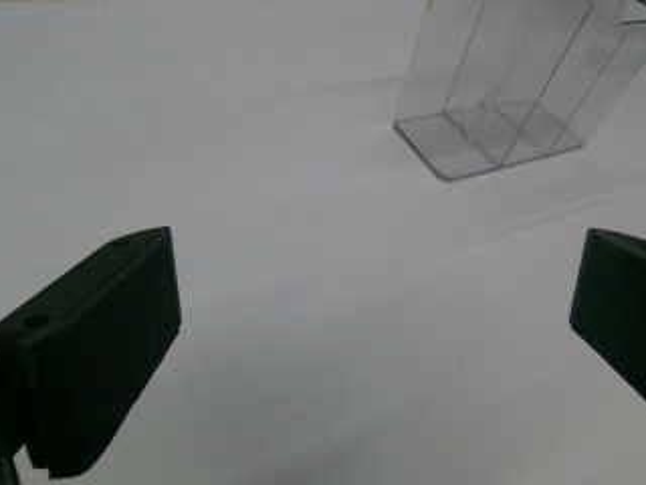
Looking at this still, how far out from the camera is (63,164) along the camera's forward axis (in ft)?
0.72

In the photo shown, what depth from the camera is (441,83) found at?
245 mm

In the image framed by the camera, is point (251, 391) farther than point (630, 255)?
Yes

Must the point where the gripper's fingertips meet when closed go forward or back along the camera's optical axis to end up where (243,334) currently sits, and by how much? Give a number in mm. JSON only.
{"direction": "forward", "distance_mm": 62}

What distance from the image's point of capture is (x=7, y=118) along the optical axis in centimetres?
23.4

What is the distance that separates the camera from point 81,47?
0.28m

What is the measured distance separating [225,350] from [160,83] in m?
0.18

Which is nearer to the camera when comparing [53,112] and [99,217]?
[99,217]

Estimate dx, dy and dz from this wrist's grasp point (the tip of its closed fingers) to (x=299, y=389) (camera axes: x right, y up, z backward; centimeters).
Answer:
(-2.5, -5.2, -5.1)

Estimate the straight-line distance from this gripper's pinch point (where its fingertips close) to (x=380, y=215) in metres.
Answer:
0.12

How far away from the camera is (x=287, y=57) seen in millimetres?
311

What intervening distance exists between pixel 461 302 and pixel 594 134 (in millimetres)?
201

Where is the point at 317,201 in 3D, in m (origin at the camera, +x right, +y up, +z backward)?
(-0.002, 0.021, -0.225)

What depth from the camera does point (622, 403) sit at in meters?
0.17

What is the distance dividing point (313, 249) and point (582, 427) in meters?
0.13

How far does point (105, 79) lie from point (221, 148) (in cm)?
9.0

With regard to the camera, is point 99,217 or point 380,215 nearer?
point 99,217

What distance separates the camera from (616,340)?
0.09 m

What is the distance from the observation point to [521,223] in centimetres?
23.3

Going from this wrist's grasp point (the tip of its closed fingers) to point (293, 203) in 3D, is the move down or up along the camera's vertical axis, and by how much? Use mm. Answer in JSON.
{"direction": "up", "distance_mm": 22}

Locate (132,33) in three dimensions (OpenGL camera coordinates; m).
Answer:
(-0.129, 0.142, -0.304)

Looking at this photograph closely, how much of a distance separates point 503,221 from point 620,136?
15.4cm

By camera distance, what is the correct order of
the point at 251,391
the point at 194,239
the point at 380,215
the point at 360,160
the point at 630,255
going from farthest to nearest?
the point at 360,160 → the point at 380,215 → the point at 194,239 → the point at 251,391 → the point at 630,255

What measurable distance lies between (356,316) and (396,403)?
3.9cm

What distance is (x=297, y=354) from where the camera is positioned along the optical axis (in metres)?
0.17

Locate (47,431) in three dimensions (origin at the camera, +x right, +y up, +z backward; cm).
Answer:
(-3.8, -2.6, -6.2)

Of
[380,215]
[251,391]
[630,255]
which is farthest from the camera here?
[380,215]
